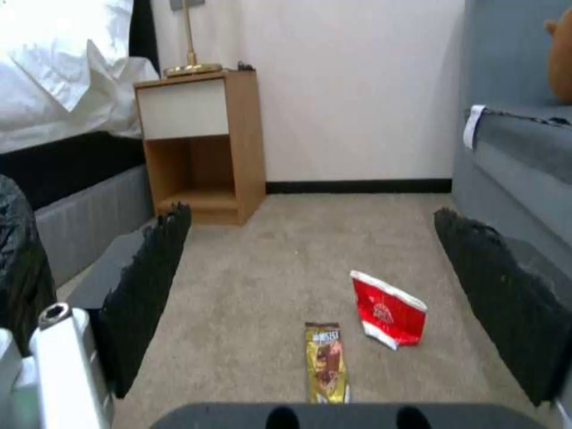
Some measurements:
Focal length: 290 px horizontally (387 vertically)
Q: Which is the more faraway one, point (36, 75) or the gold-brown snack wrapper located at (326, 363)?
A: Point (36, 75)
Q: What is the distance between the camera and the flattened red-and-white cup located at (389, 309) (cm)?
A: Roughly 60.7 cm
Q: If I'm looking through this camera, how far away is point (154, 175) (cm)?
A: Roughly 119.9 cm
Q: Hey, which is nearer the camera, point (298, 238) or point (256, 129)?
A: Point (298, 238)
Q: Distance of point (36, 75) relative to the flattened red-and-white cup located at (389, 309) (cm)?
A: Roughly 104.0 cm
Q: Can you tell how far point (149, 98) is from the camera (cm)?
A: Roughly 110.9 cm
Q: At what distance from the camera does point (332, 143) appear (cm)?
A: Roughly 132.0 cm
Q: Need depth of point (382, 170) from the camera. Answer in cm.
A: Roughly 129.4 cm
